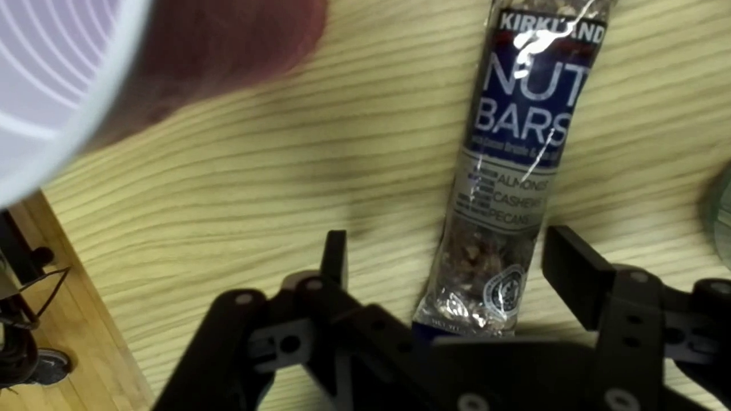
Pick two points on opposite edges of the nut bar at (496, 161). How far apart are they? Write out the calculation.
True size: about 3.3 cm
Edges: (460, 151), (553, 179)
Size in pixels = sqrt((553 - 460)^2 + (179 - 151)^2) = 97 px
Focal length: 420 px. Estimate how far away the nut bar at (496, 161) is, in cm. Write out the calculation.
Depth = focal length * true size / size in pixels = 420 * 3.3 / 97 = 14.3 cm
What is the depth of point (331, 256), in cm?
13.7
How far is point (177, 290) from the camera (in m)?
0.207
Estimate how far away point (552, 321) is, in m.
0.179
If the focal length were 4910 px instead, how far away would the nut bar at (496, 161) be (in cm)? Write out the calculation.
Depth = focal length * true size / size in pixels = 4910 * 3.3 / 97 = 167.0 cm
